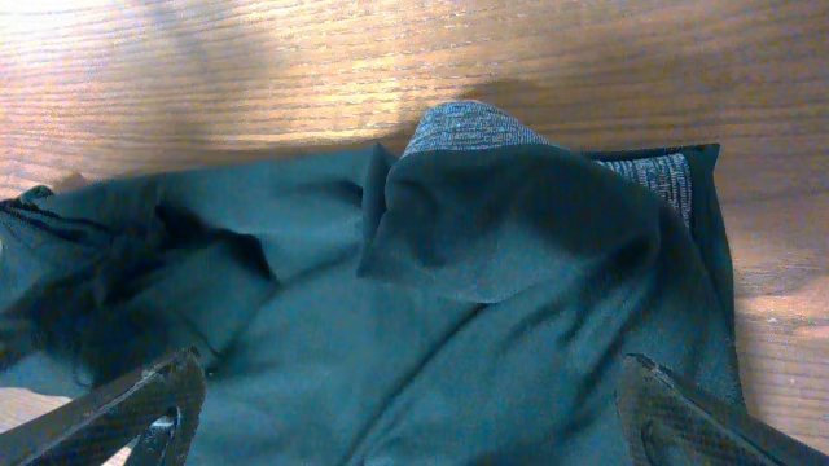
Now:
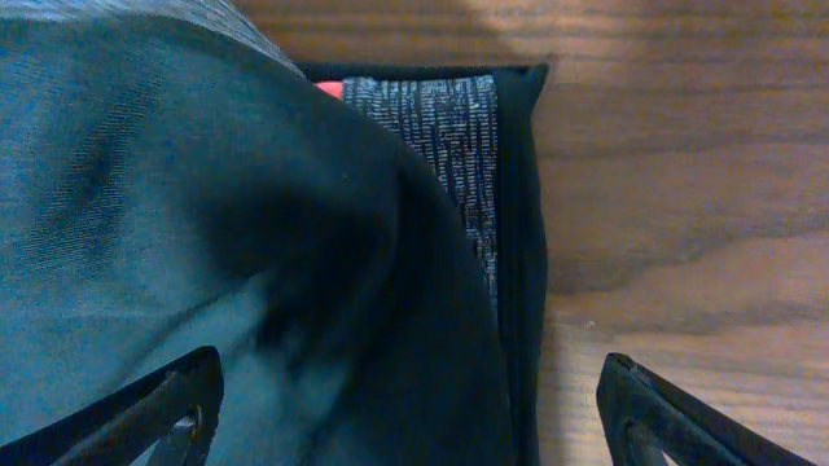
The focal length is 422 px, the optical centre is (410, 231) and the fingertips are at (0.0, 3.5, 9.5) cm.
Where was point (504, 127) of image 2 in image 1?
[695, 184]
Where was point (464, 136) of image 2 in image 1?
[668, 192]
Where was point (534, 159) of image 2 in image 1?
[717, 204]
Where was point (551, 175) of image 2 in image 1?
[729, 214]
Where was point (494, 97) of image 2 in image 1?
[687, 167]
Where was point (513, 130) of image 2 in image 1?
[701, 186]
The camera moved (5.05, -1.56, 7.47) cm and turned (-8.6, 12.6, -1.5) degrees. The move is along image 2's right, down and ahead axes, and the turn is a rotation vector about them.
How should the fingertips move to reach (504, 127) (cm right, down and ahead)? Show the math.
Match in image 1: (695, 184)
Lens distortion: small
With the camera's turn undone = (695, 184) rotated by (8.6, -12.6, 1.5) degrees = (582, 133)
Disparity in x = 582 - 504 = 78 px
Pixels from centre = 582 - 410 = 172 px
Depth = (focal length · move right - pixels from centre · move ahead) / disparity = (422 · 5.05 - 172 · 7.47) / 78 = (2131.1 - 1284.84) / 78 = 846.26 / 78 = 10.8 cm
Right of the camera = (x - centre x) · depth / focal length = (504 - 410) · 10.8 / 422 = 2.4 cm
Down from the camera = (y - centre y) · depth / focal length = (127 - 231) · 10.8 / 422 = -2.7 cm
Offset = (right, down, depth) - fingertips = (2.4, -2.7, 10.8) - (0.0, 3.5, 9.5) = (2.4, -6.2, 1.3) cm
Between the fingers? no
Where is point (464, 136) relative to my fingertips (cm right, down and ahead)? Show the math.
Match in image 1: (668, 192)
Lens distortion: small
With the camera's turn undone = (668, 192) rotated by (8.6, -12.6, 1.5) degrees = (560, 139)
Disparity in x = 560 - 464 = 96 px
Pixels from centre = 560 - 410 = 150 px
Depth = (focal length · move right - pixels from centre · move ahead) / disparity = (422 · 5.05 - 150 · 7.47) / 96 = (2131.1 - 1120.5) / 96 = 1010.6 / 96 = 10.5 cm
Right of the camera = (x - centre x) · depth / focal length = (464 - 410) · 10.5 / 422 = 1.3 cm
Down from the camera = (y - centre y) · depth / focal length = (136 - 231) · 10.5 / 422 = -2.4 cm
Offset = (right, down, depth) - fingertips = (1.3, -2.4, 10.5) - (0.0, 3.5, 9.5) = (1.3, -5.9, 1.0) cm
Between the fingers? no
